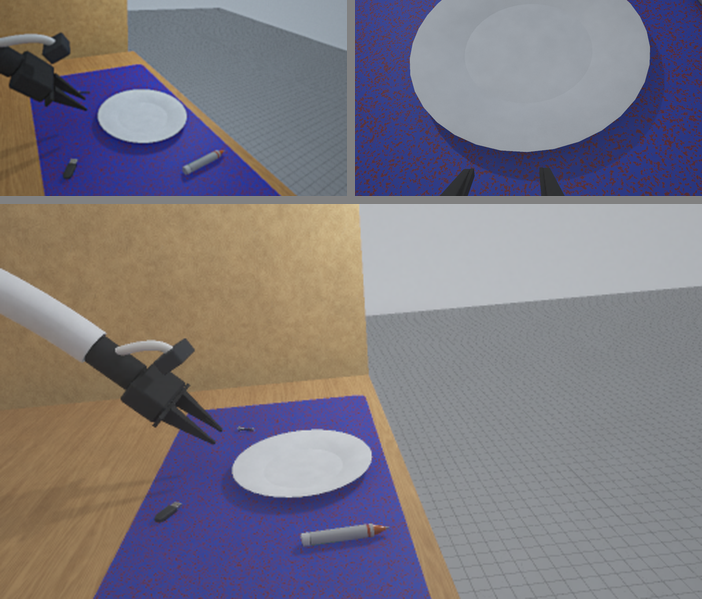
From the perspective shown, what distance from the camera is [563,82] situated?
0.693ft

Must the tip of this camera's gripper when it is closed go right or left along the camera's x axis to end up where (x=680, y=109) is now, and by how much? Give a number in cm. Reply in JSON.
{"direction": "right", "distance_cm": 13.5}

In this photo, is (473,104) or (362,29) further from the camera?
(362,29)

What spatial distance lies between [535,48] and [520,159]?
0.106 meters

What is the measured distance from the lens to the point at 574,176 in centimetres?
17.6

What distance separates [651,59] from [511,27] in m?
0.138

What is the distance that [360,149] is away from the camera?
19.7cm

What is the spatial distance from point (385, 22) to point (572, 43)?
20.7 centimetres

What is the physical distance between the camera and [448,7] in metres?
0.252

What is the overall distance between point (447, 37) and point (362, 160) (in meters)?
0.130

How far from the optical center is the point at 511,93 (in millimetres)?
209

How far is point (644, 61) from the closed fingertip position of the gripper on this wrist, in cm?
14.8

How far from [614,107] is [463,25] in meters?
0.169

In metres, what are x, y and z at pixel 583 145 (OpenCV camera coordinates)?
(0.042, 0.036, 0.187)

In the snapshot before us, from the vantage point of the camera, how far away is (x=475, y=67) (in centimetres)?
22.5

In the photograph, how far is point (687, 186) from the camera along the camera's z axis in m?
0.167

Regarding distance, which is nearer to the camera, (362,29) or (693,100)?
(693,100)

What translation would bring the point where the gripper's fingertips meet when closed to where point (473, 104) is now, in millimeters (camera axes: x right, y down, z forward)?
(-34, -33, 75)

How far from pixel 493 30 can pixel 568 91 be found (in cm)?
10.3

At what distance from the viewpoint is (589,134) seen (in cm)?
17.2

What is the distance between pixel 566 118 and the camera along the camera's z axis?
18.5cm

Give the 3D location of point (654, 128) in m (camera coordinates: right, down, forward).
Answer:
(0.098, 0.024, 0.190)

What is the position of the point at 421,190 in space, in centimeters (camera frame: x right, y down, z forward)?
(-7.9, 6.8, 17.8)
